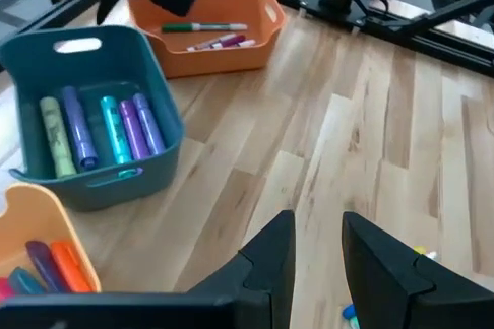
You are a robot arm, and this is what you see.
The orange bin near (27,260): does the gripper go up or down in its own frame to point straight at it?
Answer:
It's down.
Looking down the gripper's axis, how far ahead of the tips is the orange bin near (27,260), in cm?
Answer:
15.0 centimeters ahead.
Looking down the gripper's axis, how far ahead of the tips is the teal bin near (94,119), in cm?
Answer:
29.3 centimeters ahead.
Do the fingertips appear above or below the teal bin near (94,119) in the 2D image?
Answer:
The fingertips appear below the teal bin near (94,119) in the 2D image.
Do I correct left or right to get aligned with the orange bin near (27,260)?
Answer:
Left.
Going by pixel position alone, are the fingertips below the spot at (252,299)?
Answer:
No.
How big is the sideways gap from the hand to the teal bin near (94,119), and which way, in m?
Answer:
Should be 0.251 meters left.
